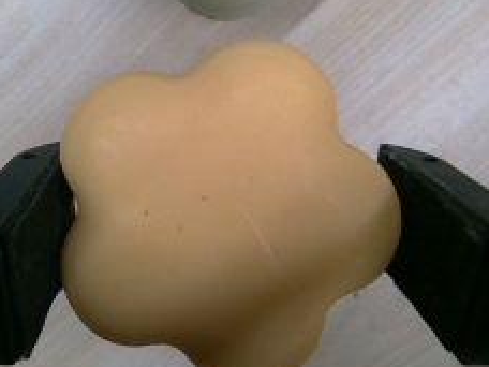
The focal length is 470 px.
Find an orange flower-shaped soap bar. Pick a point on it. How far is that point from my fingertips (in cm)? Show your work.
Where the fingertips would meet: at (234, 184), depth ≈ 11.2 cm
Orange flower-shaped soap bar: at (239, 222), depth ≈ 8.0 cm
Ahead = object depth - fingertip depth = 8.0 - 11.2 = -3.2 cm
Right of the fingertips ≈ -0.2 cm
Down from the fingertips ≈ 0.6 cm
Total distance = √(ahead² + right² + down²) = √((-3.2)² + (-0.2)² + 0.6²) = 3.3 cm
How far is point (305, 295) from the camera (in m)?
0.082
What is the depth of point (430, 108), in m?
0.161
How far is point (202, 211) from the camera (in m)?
0.080
